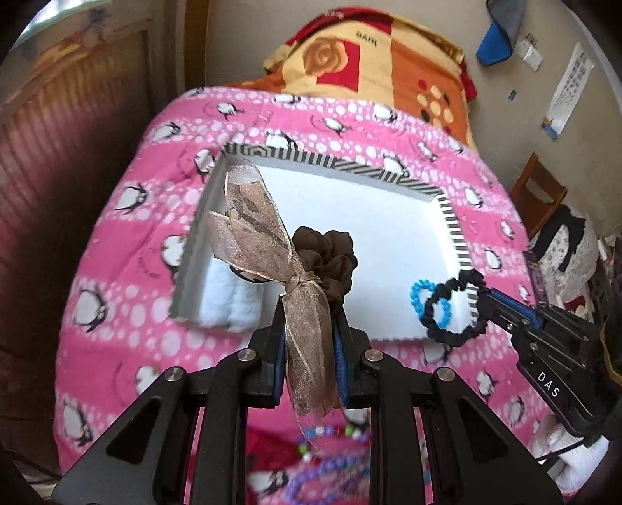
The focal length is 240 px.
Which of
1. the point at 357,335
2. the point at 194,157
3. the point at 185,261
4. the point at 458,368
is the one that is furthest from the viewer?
the point at 194,157

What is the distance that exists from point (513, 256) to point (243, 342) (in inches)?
20.07

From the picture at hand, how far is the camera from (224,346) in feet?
0.63

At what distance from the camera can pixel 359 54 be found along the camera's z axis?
1.262 feet

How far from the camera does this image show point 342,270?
132 millimetres

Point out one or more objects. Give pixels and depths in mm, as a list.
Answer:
- white striped-rim box [451, 218]: 302 mm
- brown scrunchie [331, 260]: 133 mm

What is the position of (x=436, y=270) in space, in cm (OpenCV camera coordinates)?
(17.2, 2.2, 28.7)

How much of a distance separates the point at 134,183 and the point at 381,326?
1.120 ft

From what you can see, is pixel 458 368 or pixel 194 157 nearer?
pixel 458 368

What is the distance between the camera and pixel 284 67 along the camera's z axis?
1.390 feet

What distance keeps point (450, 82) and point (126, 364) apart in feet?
2.75

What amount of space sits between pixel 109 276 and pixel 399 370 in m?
0.26

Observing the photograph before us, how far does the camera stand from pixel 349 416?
18.2 cm

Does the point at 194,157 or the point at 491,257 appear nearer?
the point at 194,157

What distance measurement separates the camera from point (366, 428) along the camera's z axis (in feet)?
0.58

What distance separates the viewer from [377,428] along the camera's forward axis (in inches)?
1.93

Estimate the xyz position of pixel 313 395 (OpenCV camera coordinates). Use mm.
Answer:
(2, 54, 80)

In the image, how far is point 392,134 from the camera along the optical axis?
388 millimetres
